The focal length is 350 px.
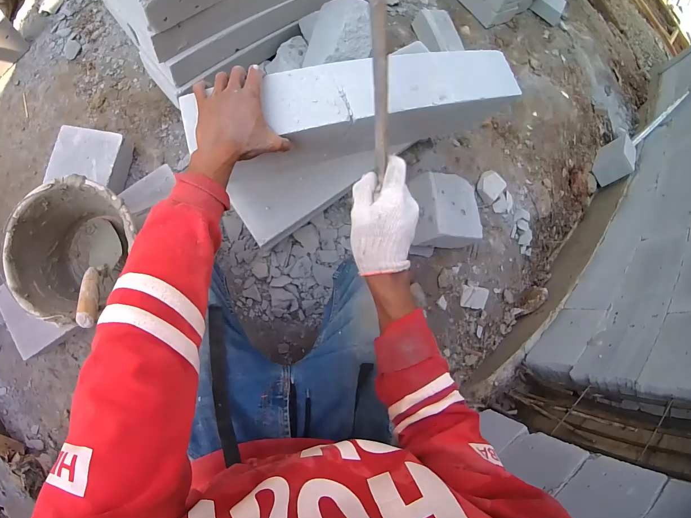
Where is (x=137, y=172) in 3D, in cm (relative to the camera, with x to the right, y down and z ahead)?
(-52.8, -21.7, 75.0)

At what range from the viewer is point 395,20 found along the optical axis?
3.262 ft

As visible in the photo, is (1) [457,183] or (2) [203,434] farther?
(1) [457,183]

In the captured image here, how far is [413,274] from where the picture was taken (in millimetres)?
932

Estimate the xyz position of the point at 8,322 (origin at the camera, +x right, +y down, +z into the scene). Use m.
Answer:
(-0.822, 0.200, 0.548)

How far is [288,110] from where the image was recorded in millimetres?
447

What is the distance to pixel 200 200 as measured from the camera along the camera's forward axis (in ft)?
1.033

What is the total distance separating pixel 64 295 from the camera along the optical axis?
53.2 cm

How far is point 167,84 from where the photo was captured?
66.8cm

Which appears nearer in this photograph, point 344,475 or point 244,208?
point 344,475

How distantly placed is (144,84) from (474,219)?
0.983m

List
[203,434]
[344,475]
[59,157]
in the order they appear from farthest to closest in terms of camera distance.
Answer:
[59,157]
[203,434]
[344,475]

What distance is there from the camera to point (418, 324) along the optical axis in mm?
421

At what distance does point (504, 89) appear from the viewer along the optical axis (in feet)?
1.742

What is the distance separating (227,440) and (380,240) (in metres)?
0.352

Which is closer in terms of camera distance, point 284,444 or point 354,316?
point 284,444

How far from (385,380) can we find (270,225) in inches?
14.13

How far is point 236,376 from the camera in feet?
1.663

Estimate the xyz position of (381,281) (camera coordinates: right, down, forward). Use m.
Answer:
(0.045, 0.028, 0.428)

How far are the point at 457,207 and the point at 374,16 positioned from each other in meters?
0.584

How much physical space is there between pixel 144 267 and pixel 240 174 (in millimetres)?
382

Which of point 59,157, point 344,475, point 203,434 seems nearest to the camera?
point 344,475

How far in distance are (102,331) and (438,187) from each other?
750 millimetres
